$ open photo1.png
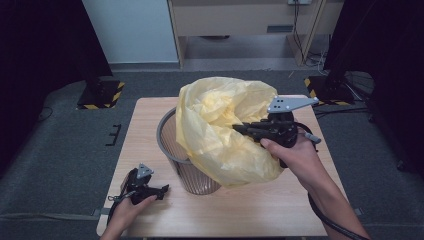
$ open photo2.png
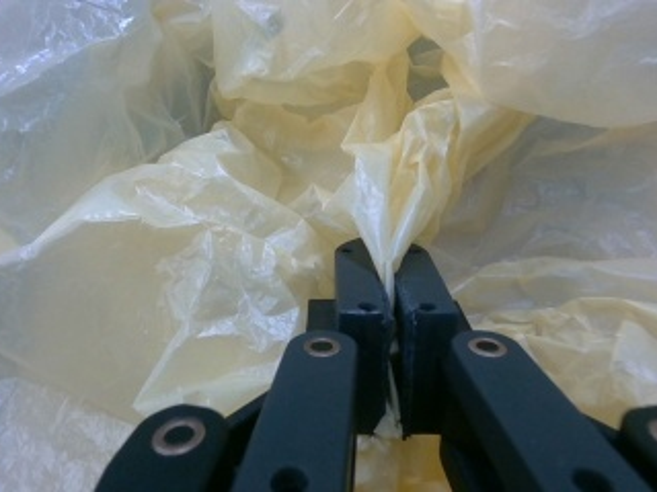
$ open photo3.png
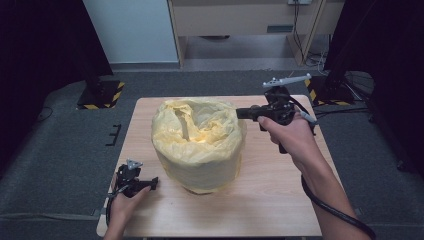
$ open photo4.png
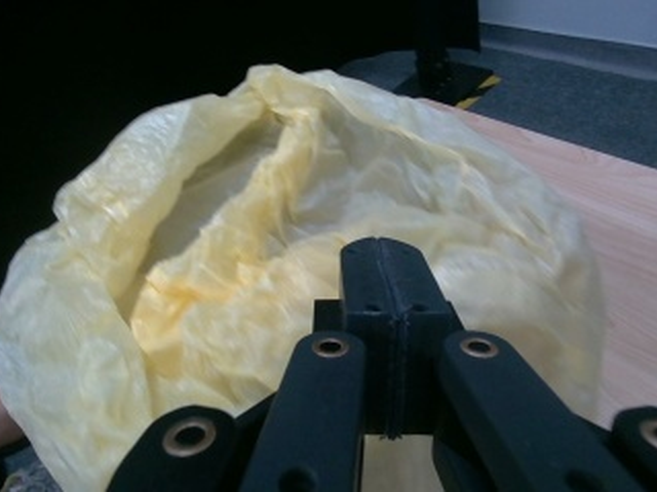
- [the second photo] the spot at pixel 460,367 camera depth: 6.9 centimetres
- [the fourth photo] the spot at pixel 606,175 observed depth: 47.3 centimetres
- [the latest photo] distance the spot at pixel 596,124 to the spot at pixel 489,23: 74.2 centimetres
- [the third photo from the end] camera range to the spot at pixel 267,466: 5.1 centimetres
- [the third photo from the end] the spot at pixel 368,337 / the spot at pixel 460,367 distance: 1.8 centimetres
